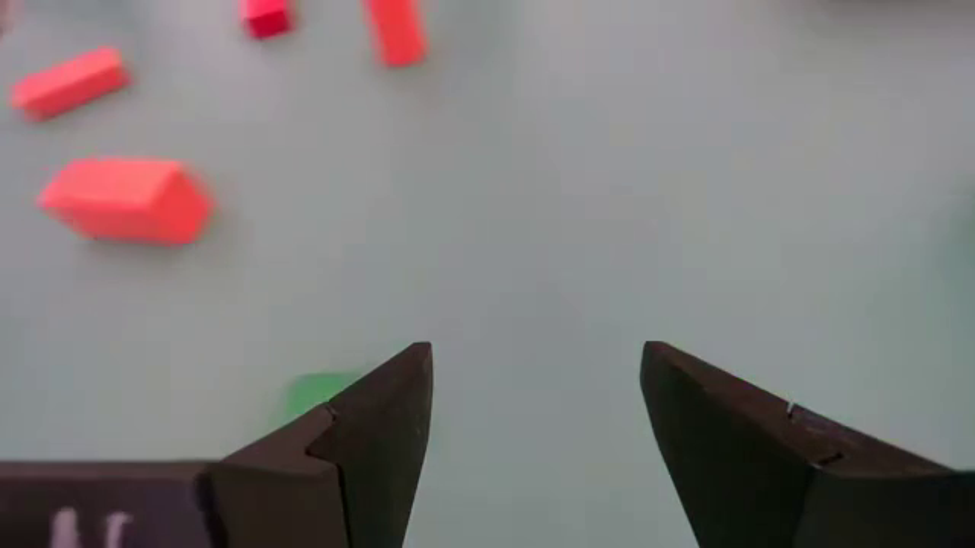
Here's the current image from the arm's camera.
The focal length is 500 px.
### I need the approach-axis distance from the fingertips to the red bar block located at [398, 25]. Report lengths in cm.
21.8 centimetres or so.

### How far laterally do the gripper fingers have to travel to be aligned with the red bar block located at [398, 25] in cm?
Approximately 6.3 centimetres to the left.

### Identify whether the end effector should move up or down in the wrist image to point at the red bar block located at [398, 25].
Up in the wrist-cam view.

